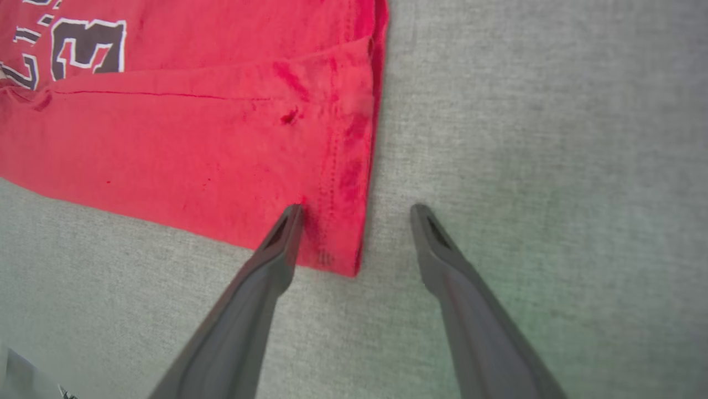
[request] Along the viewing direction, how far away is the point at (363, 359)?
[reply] 107 mm
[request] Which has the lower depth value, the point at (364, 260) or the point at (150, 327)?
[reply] The point at (364, 260)
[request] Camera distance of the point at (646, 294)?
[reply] 82 mm
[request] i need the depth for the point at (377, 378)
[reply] 105 mm
